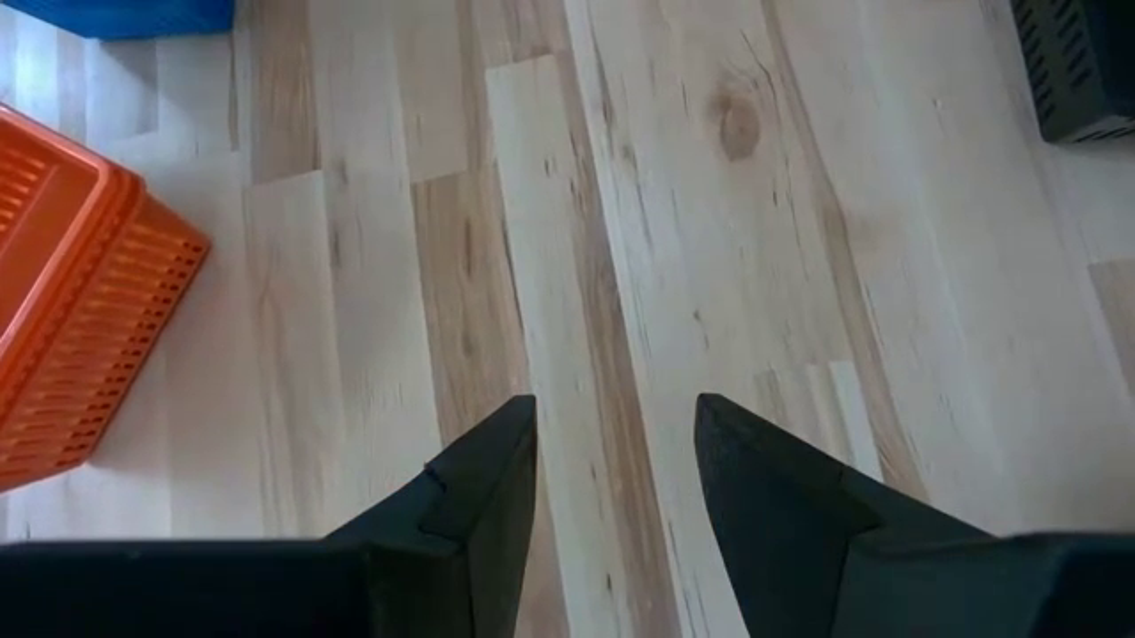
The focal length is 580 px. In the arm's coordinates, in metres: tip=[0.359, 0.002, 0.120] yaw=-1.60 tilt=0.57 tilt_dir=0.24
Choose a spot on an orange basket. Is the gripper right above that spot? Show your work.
Orange basket: at (100, 254)
Where the gripper would land: (652, 433)
Gap right in the picture ≈ -0.215 m
Gap up in the picture ≈ 0.071 m
Picture right, in the arm's axes = (cos(yaw), sin(yaw)) = (cos(-1.60), sin(-1.60)) = (-0.029, -1.000)
Picture up, in the arm's axes = (-sin(yaw), cos(yaw)) = (1.000, -0.029)
Move = gap right × picture right + gap up × picture up = -0.215 × (-0.029, -1.000) + 0.071 × (1.000, -0.029) = (0.077, 0.213) m
Goal = tip + move = (0.359, 0.002) + (0.077, 0.213) = (0.436, 0.215) m
Length of the move = √(0.077² + 0.213²) = 0.226 m
Lined up (within 0.02 m)? 0.226 ≥ 0.02, so no
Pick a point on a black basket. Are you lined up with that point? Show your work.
Black basket: at (1077, 32)
Where the gripper would land: (652, 433)
Gap right in the picture ≈ 0.156 m
Gap up in the picture ≈ 0.140 m
Picture right, in the arm's axes = (cos(yaw), sin(yaw)) = (cos(-1.60), sin(-1.60)) = (-0.029, -1.000)
Picture up, in the arm's axes = (-sin(yaw), cos(yaw)) = (1.000, -0.029)
Move = gap right × picture right + gap up × picture up = 0.156 × (-0.029, -1.000) + 0.140 × (1.000, -0.029) = (0.135, -0.160) m
Goal = tip + move = (0.359, 0.002) + (0.135, -0.160) = (0.494, -0.158) m
Length of the move = √(0.135² + (-0.160)²) = 0.209 m
Lined up (within 0.02 m)? 0.209 ≥ 0.02, so no
